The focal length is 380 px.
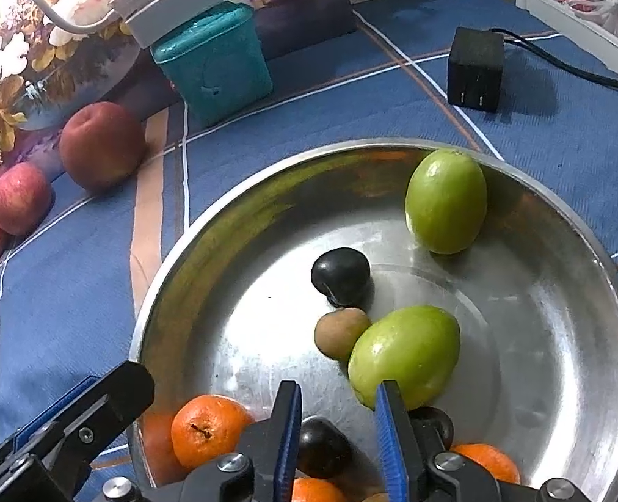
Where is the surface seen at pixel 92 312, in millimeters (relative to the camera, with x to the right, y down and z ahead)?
(-152, 39, 227)

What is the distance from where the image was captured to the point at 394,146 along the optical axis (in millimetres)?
190

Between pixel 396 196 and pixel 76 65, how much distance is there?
335 mm

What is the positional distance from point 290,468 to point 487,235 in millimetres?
151

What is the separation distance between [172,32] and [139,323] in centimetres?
22.3

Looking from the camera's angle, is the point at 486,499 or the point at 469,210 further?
the point at 469,210

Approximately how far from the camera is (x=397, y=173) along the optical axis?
0.645 feet

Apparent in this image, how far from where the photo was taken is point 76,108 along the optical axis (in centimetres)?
31.8

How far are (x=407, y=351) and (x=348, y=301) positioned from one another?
2.01 inches

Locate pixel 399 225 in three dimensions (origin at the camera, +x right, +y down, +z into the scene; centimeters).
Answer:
(4.9, -1.5, 20.1)

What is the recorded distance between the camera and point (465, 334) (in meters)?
0.16

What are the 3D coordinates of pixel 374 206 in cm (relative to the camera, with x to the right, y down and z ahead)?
(3.6, -2.5, 20.6)

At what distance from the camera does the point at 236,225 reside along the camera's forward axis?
203 mm

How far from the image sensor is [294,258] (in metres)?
0.21

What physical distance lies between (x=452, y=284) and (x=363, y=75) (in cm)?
20.1

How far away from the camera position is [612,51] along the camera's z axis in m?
0.26

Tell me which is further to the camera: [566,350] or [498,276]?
[498,276]

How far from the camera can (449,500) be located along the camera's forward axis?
0.06 meters

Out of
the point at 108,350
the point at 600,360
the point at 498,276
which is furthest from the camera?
the point at 108,350

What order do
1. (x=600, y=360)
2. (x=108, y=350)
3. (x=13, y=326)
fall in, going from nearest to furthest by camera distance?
(x=600, y=360) → (x=108, y=350) → (x=13, y=326)

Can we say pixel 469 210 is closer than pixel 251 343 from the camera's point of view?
Yes

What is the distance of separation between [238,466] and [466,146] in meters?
0.22

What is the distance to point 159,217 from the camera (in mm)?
253
